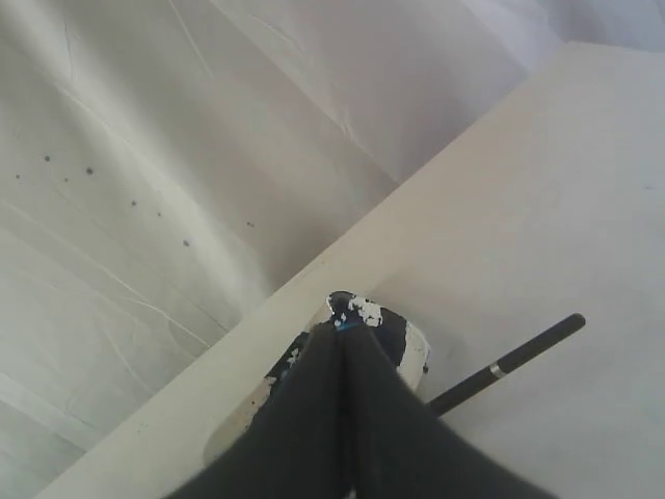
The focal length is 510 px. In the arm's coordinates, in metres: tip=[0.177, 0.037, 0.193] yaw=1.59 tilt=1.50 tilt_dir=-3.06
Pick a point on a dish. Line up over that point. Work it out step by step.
Dish: at (415, 352)
Spot straight below the gripper: below the picture
Offset right in the picture ≈ -0.073 m
Offset up in the picture ≈ 0.234 m
Picture right, in the arm's axes = (cos(yaw), sin(yaw)) = (cos(1.59), sin(1.59)) = (-0.019, 1.000)
Picture up, in the arm's axes = (-sin(yaw), cos(yaw)) = (-1.000, -0.019)
Move = offset right · picture right + offset up · picture up = -0.073 · (-0.019, 1.000) + 0.234 · (-1.000, -0.019) = (-0.233, -0.077) m
Goal = tip + move = (0.177, 0.037) + (-0.233, -0.077) = (-0.056, -0.040) m
Distance to move = √((-0.233)² + (-0.077)²) = 0.245 m
Lined up to begin with (within 0.02 m)? 0.245 ≥ 0.02, so no
